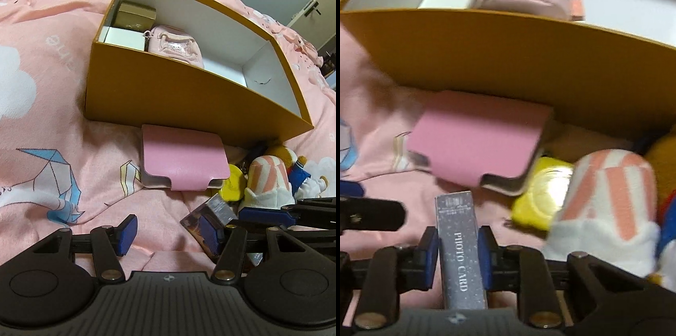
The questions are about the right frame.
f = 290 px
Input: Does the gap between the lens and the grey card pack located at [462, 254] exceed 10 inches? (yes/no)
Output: No
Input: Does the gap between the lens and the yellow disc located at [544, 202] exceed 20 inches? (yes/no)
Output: No
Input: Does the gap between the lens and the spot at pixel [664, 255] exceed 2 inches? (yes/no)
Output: Yes
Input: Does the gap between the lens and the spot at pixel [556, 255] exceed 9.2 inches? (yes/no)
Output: No
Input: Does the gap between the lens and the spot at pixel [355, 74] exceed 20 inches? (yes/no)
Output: No
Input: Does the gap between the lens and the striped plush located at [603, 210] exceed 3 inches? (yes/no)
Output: Yes
